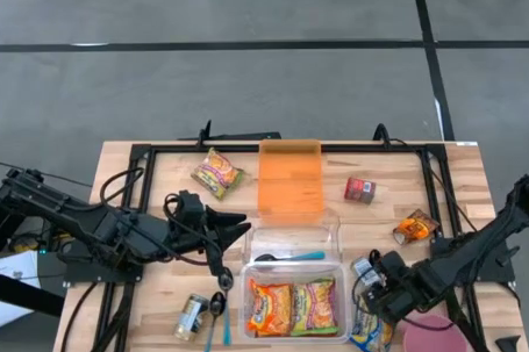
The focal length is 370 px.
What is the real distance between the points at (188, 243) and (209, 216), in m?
0.071
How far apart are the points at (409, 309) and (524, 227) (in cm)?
26.2
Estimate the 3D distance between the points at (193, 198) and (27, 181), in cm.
30.4
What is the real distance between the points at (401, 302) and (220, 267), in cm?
37.6
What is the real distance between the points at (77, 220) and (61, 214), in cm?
3.2
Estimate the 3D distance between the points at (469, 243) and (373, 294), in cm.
25.6
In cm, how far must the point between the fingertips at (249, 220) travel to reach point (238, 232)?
3.6
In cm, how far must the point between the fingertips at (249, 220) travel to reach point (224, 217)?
4.6
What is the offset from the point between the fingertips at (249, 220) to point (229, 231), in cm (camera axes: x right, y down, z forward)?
-3.1, 1.8, -4.3
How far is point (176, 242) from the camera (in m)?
0.633
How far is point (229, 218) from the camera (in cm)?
70.2
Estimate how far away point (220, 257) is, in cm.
59.7
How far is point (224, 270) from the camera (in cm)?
61.9
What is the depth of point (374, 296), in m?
0.854
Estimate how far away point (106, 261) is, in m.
0.896
